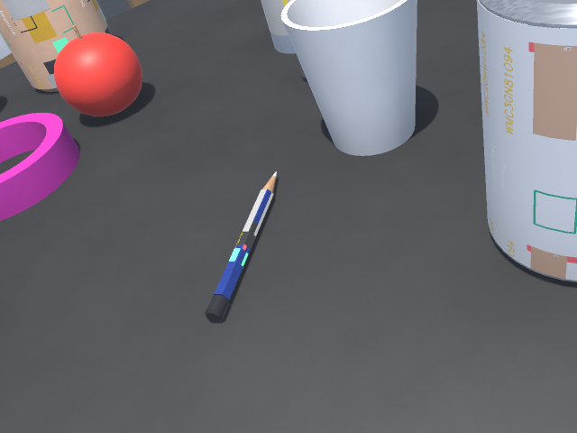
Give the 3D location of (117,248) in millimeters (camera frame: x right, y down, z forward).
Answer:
(-94, 18, 311)

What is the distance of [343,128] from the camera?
306 mm

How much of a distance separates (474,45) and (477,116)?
0.286 feet

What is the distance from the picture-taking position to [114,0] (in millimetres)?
3220

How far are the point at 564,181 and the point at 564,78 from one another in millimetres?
38

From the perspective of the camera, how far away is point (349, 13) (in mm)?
316

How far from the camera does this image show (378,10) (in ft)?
1.019

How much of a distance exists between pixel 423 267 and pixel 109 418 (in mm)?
143

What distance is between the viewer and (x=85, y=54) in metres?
0.403

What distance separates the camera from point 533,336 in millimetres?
205

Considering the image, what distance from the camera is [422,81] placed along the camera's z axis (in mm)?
360

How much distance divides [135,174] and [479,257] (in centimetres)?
22.4

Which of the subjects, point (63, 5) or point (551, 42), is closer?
point (551, 42)

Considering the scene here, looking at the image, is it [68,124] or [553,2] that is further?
[68,124]

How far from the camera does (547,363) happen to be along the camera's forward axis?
19.6cm

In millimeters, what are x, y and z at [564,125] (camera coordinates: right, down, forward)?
(84, -28, 173)

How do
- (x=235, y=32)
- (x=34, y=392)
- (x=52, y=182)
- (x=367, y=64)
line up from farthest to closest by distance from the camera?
(x=235, y=32) > (x=52, y=182) > (x=367, y=64) > (x=34, y=392)

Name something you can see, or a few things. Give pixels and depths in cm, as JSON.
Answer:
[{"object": "cup", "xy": [359, 68], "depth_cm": 27.3}]
